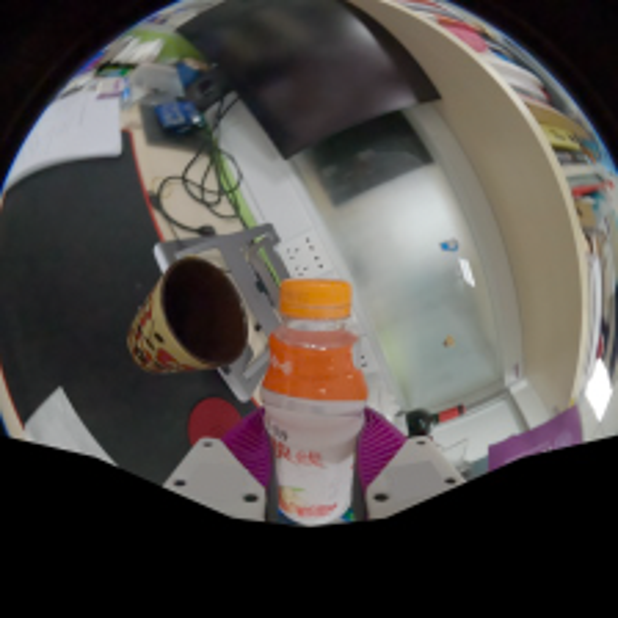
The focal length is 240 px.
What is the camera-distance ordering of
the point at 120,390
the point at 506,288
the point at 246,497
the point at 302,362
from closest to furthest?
the point at 246,497
the point at 302,362
the point at 120,390
the point at 506,288

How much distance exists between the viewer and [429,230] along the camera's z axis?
0.40 m

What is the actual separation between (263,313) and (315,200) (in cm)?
24.8

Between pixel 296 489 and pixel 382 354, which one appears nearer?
pixel 296 489

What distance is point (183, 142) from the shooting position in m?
0.34

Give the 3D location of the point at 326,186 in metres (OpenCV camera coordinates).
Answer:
(0.032, -0.234, 0.423)

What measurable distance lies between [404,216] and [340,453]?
421mm

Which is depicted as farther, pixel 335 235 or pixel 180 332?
pixel 335 235

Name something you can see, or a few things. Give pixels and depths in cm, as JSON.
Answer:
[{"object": "bottle", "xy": [313, 395], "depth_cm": 9.4}, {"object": "paper cup", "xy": [194, 313], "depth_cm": 22.4}]

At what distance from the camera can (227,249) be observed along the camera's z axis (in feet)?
1.06

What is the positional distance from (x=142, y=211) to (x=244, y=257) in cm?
16.8

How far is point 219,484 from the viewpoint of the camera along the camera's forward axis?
64mm

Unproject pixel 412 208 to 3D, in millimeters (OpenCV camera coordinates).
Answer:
(190, -186, 395)

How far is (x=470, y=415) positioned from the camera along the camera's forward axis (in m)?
0.45

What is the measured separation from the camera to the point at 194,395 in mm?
233

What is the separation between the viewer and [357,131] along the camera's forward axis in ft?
1.20

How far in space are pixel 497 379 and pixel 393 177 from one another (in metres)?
0.53

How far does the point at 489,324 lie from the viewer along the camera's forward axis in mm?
415
